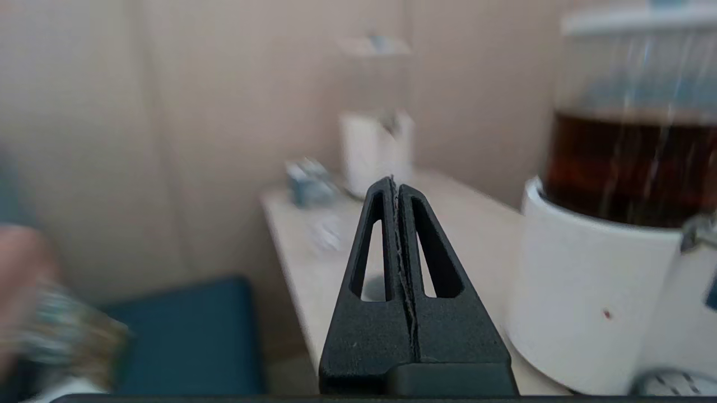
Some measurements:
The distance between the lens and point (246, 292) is 126 centimeters.
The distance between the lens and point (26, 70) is 92 centimeters.
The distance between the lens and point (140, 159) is 110 centimeters.
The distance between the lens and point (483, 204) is 111 centimeters.
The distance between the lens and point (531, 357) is 49 centimeters.
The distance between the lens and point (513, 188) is 175 centimeters.
